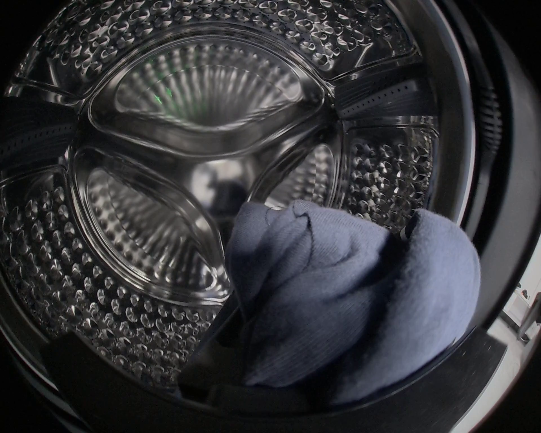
Query: Please verify whether the lens is less than 7 cm from the drum @ [185, 170].
Result: No
Query: Tell me the distance from the camera to point [192, 167]. Give it in cm. Number only.
Result: 16.5
Query: Depth estimate for point [383, 102], please. Give it in cm. Number only.
Result: 13.1
Query: What distance separates point [236, 170] from the camera, in cm? Number only.
Result: 18.5
Query: depth from camera for point [216, 211]
Give it in cm. Number only.
Result: 19.7
Query: Camera distance of point [303, 99], in cm? Number only.
Result: 19.0
